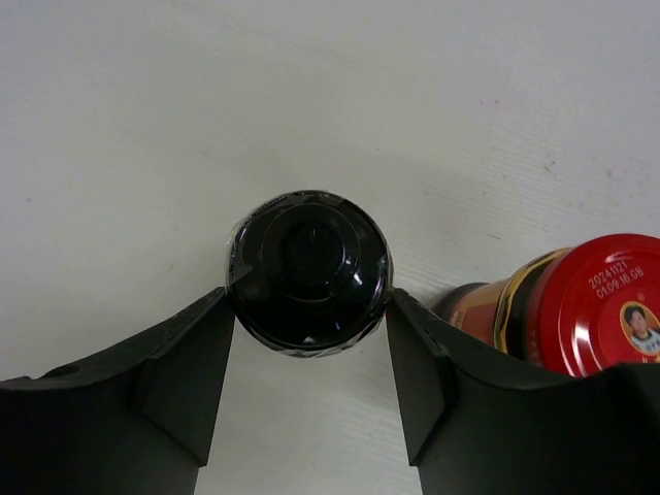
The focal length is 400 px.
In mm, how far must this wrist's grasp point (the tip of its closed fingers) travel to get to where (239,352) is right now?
112

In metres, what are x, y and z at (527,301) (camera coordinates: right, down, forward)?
(0.066, 0.016, 0.128)

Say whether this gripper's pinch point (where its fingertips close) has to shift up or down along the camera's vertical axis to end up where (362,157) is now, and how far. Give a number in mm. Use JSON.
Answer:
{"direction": "up", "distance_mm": 82}

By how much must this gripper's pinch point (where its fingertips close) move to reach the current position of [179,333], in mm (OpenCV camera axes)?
(-30, 3, -51)

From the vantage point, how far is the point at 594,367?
114mm

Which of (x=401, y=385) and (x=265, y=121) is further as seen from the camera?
(x=265, y=121)

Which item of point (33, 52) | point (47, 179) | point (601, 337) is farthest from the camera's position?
point (33, 52)

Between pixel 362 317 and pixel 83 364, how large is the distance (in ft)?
0.27

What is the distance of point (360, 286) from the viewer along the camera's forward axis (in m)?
0.13

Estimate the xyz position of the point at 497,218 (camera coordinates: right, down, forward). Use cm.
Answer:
(11.7, -2.3, 26.7)

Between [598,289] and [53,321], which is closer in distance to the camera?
[598,289]

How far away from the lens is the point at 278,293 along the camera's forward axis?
0.426 ft

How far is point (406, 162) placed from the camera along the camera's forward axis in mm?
273

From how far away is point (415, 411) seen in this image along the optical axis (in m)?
0.11

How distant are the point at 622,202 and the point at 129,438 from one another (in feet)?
1.05

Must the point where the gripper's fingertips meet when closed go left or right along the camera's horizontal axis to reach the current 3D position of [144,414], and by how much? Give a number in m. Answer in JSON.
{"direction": "left", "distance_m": 0.030}

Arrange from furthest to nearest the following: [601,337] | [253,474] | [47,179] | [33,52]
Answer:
1. [33,52]
2. [47,179]
3. [253,474]
4. [601,337]

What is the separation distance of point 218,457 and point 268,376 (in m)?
0.05

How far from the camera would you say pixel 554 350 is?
0.12 meters

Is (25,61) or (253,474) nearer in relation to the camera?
(253,474)

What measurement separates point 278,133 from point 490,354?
225 mm

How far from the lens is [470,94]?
0.29 meters

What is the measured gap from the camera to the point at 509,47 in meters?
0.30

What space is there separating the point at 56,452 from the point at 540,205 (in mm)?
289

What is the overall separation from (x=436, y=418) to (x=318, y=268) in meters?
0.06

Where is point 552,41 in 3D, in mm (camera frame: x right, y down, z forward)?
(172, -158, 298)

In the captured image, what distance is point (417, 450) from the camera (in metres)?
0.11
